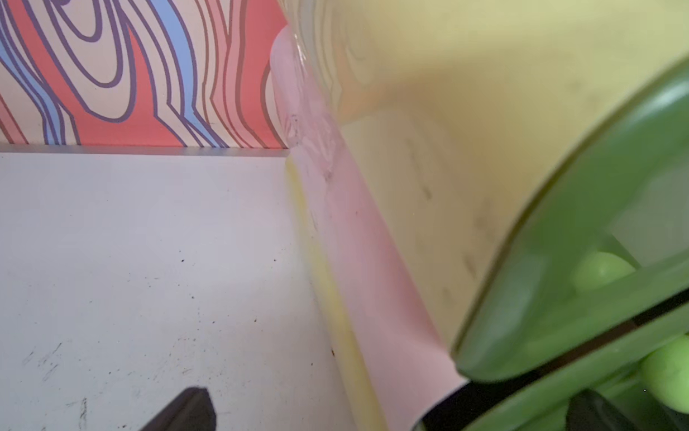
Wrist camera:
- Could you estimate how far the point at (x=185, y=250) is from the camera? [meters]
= 0.303
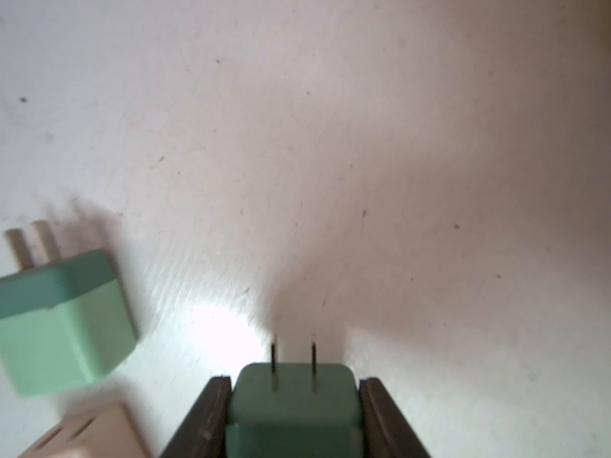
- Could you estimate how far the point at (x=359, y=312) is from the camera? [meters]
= 0.116
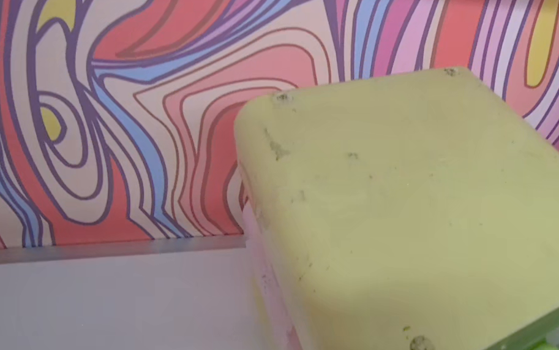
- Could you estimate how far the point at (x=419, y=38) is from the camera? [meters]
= 0.381
